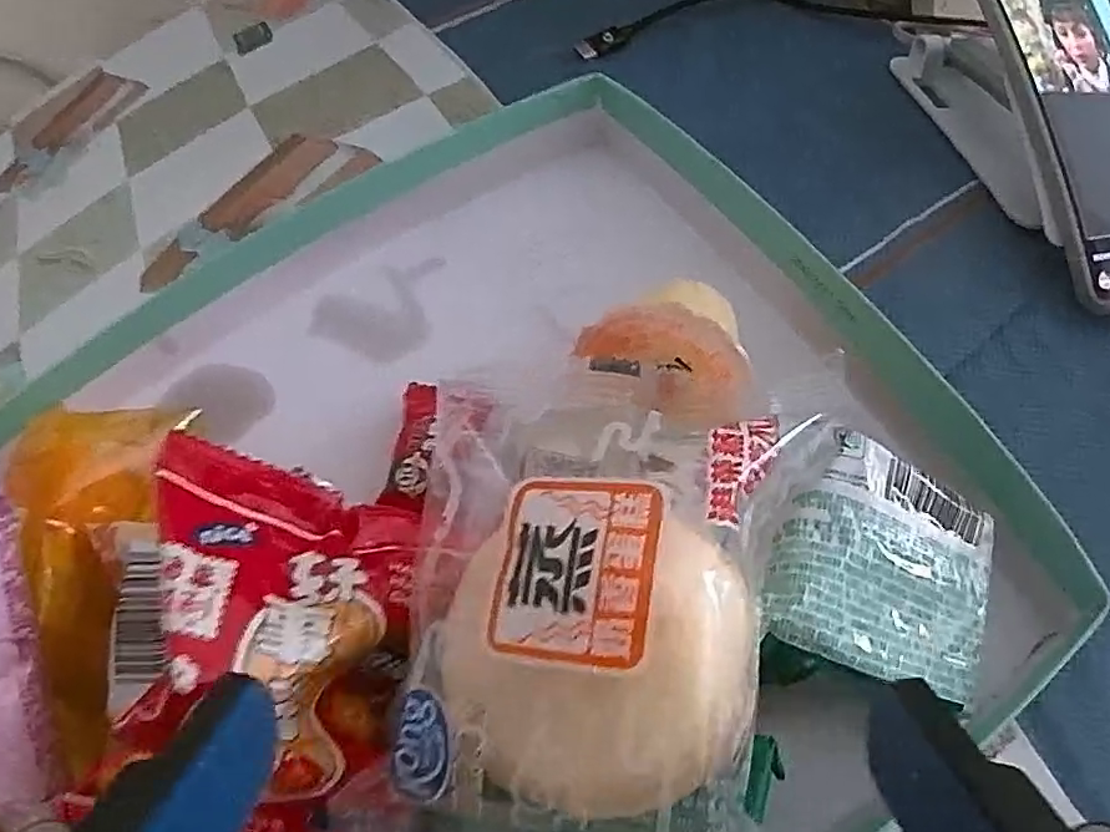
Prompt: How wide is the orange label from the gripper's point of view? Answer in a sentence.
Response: The width of the orange label is 2.5 centimetres.

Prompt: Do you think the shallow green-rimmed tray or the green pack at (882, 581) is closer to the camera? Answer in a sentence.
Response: Between the shallow green-rimmed tray and the green pack at (882, 581), the one closer to the camera is the green pack.

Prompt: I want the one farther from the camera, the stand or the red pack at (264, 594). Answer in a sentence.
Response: Between the red pack at (264, 594) and the stand, the one that lies farther from the camera is the stand.

